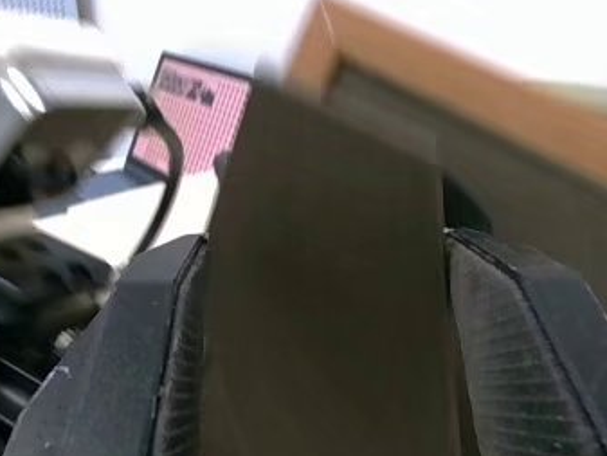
The photo places pixel (179, 330) at a depth of 0.074 metres.
From the viewpoint of this photo, pixel (157, 314) is 0.075 metres away.
Comparing how far pixel (227, 188) and pixel (11, 44) are from the camera, the nearer is pixel (227, 188).
Pixel (433, 184) sits 0.101 metres from the camera.
The scene depth at pixel (561, 375) is 0.067 metres.
From where the picture was taken, pixel (555, 292) is about 0.077 metres away.
Straight-line distance, pixel (561, 375) to pixel (179, 330): 0.037 metres.
The distance separating pixel (157, 314) and pixel (433, 184) is roughly 0.045 metres.
